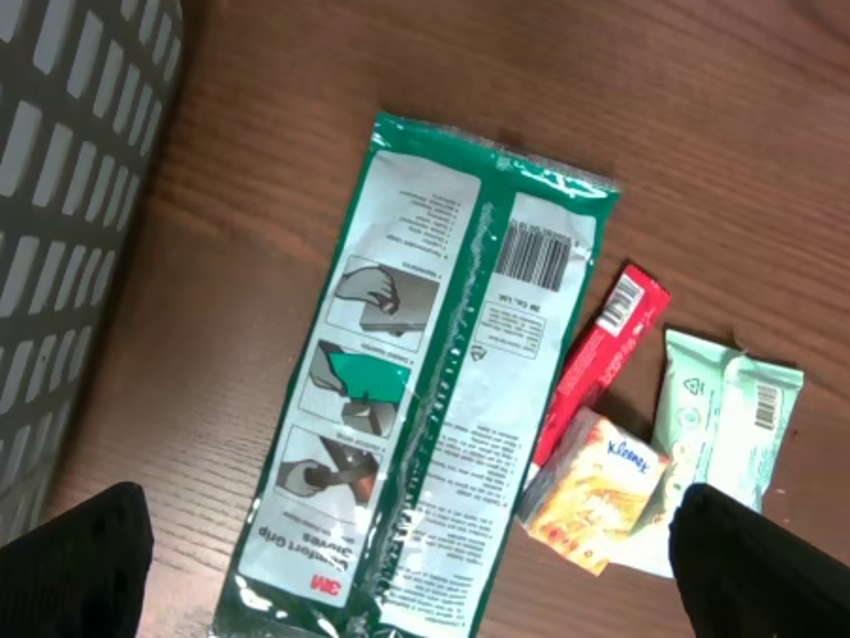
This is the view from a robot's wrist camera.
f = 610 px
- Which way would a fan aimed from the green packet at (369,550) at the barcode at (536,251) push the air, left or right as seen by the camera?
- Right.
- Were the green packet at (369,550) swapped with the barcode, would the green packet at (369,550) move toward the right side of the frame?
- Yes.
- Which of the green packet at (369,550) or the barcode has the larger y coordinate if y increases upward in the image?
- The barcode.
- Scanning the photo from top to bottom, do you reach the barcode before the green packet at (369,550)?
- Yes.
